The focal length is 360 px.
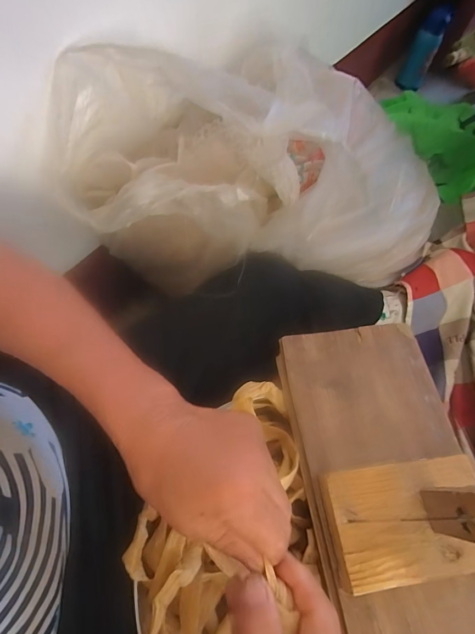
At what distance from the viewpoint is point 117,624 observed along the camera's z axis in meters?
0.357

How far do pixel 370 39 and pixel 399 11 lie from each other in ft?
0.654

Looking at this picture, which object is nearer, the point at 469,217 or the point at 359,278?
the point at 359,278

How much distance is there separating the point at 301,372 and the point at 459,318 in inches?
18.61

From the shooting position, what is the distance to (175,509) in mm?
205

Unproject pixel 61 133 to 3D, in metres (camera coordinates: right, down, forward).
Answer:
(-0.189, -0.197, 0.381)

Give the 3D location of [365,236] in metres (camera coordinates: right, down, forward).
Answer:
(0.190, -0.119, 0.526)

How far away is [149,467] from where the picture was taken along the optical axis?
213 millimetres

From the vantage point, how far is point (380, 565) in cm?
29.1

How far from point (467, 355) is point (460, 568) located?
1.672ft

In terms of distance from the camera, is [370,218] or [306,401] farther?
[370,218]

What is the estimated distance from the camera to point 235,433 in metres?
0.229

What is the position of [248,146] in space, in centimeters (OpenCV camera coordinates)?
(1.1, -17.4, 36.4)

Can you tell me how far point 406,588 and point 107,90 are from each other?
0.558 m

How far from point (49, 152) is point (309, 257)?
0.339m

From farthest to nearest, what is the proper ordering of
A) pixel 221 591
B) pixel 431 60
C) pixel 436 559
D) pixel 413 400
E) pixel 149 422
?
pixel 431 60 → pixel 413 400 → pixel 221 591 → pixel 436 559 → pixel 149 422

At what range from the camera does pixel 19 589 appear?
22.9cm

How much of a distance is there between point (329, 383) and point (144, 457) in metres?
0.226

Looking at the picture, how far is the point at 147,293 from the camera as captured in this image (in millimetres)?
613

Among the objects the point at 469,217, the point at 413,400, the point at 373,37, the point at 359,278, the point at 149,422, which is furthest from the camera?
the point at 373,37

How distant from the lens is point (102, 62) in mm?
370

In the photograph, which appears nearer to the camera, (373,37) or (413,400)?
(413,400)

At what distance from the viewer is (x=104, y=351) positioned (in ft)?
0.819
